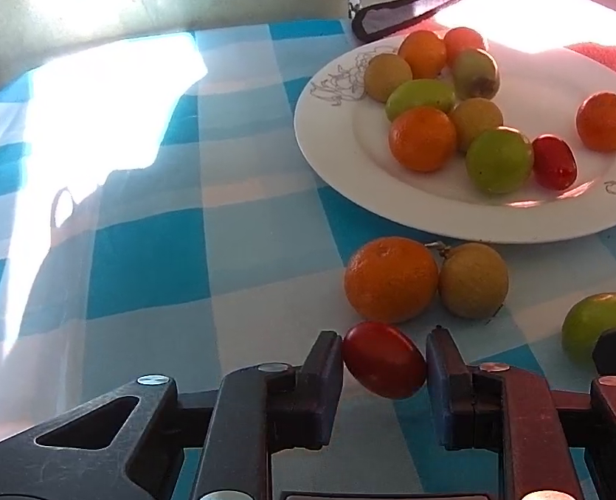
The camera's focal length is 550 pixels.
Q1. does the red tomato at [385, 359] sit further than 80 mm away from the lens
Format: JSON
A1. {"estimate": true}

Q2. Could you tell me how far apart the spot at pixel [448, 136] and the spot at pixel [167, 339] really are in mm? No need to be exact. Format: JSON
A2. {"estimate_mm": 153}

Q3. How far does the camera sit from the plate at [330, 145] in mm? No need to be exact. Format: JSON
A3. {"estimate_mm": 267}

